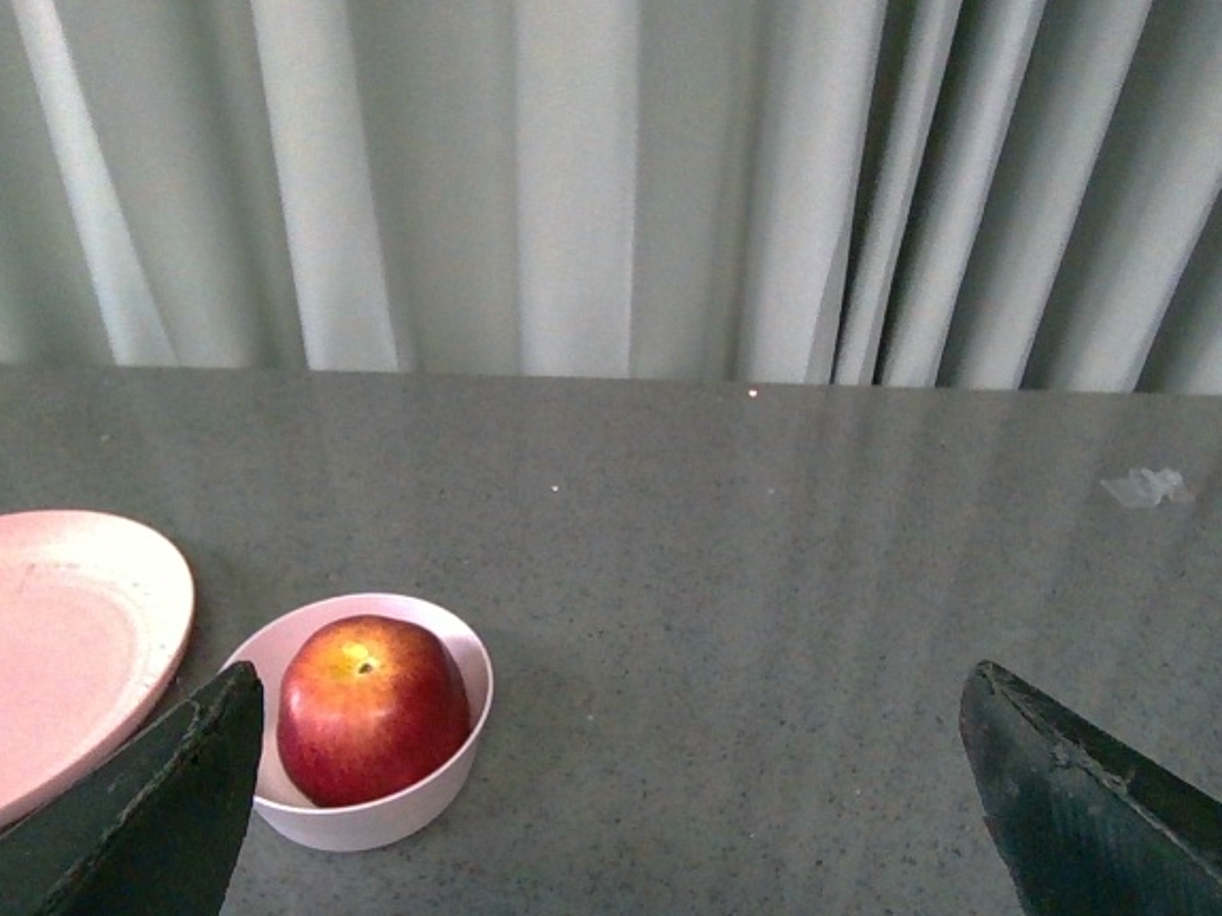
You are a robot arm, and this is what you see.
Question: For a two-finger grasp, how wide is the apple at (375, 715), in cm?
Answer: around 7.9 cm

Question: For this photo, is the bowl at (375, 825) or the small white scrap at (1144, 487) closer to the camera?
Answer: the bowl

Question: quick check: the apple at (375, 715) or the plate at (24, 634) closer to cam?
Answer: the apple

